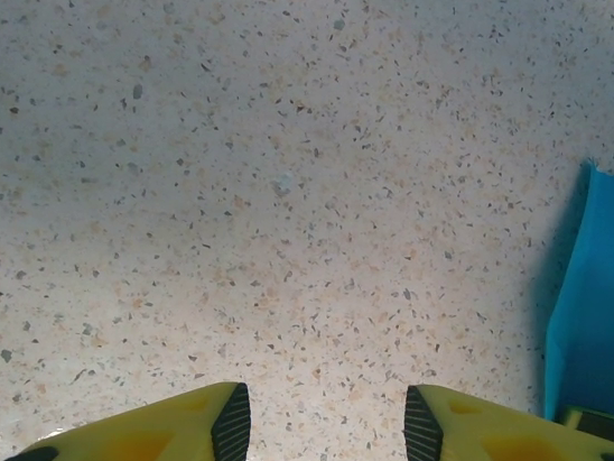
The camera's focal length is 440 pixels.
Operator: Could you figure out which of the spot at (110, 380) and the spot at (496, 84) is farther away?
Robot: spot at (496, 84)
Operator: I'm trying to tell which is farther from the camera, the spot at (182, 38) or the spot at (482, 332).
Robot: spot at (482, 332)
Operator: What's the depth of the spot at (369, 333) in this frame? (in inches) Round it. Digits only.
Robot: 7
